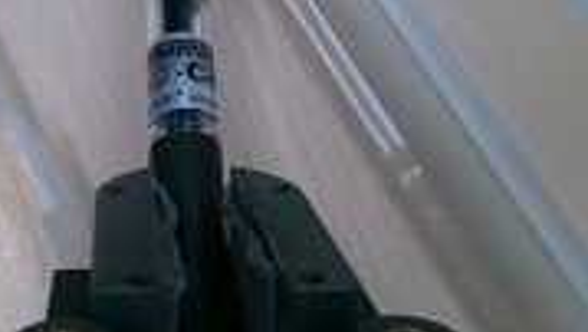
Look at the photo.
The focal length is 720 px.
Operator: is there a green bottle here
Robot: no
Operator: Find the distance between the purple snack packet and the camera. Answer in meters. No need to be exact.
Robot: no purple snack packet in view
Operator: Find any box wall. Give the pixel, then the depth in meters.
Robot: <425, 113>, 0.15 m
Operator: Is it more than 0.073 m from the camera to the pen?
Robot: yes
